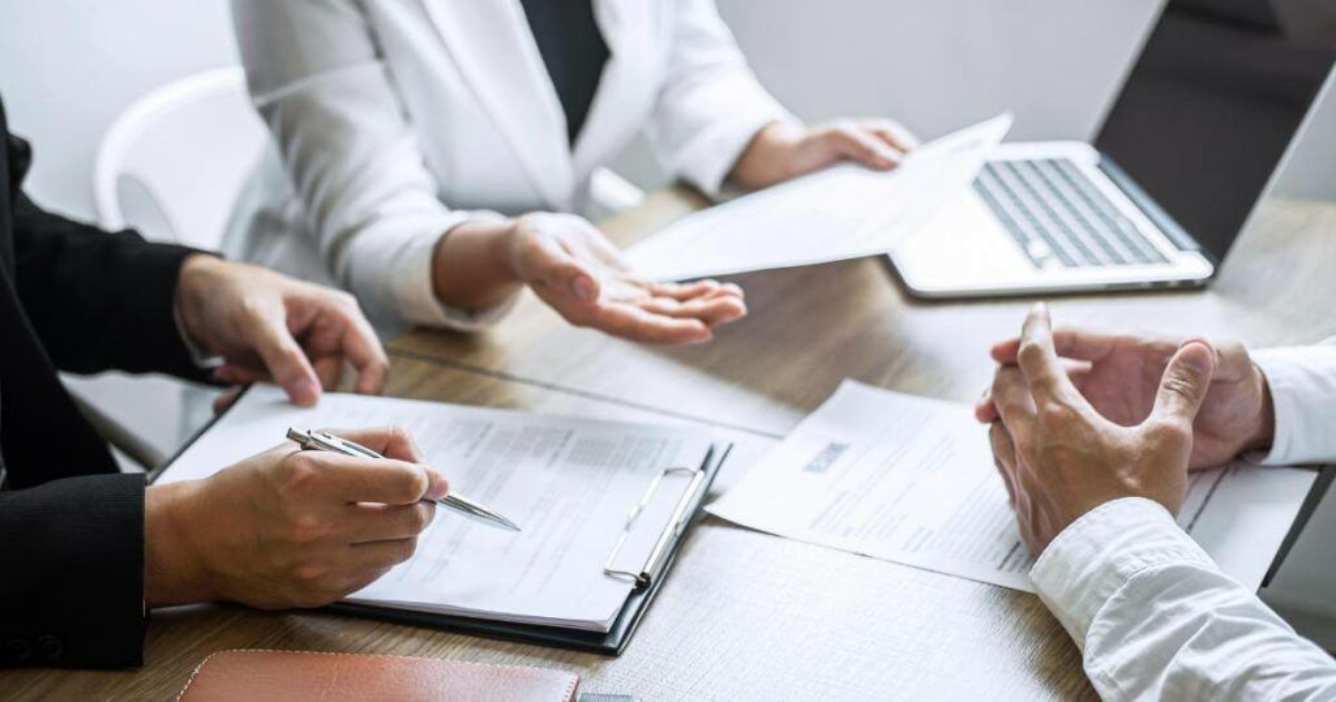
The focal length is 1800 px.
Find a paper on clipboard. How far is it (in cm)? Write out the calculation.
Pixel: (506, 479)
Opposite edges: (193, 442), (663, 531)
Size in pixels = √((663 - 193)² + (531 - 442)²) = 478 px
True size ≈ 24.6 cm
Distance = focal length × true size / size in pixels = 1800 × 24.6 / 478 = 92.6 cm
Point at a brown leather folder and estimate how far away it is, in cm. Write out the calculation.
Pixel: (367, 680)
Opposite edges: (193, 676), (578, 684)
Size in pixels = √((578 - 193)² + (684 - 676)²) = 385 px
True size ≈ 16.7 cm
Distance = focal length × true size / size in pixels = 1800 × 16.7 / 385 = 78.1 cm
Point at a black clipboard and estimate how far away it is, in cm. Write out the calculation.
Pixel: (549, 633)
Opposite edges: (149, 480), (666, 577)
Size in pixels = √((666 - 149)² + (577 - 480)²) = 526 px
True size ≈ 24.7 cm
Distance = focal length × true size / size in pixels = 1800 × 24.7 / 526 = 84.5 cm
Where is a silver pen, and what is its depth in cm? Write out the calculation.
Pixel: (365, 452)
Opposite edges: (290, 428), (517, 530)
Size in pixels = √((517 - 290)² + (530 - 428)²) = 249 px
True size ≈ 11.7 cm
Distance = focal length × true size / size in pixels = 1800 × 11.7 / 249 = 84.6 cm
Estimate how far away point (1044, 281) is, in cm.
116.5
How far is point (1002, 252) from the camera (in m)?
1.209
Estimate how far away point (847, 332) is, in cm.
113.7
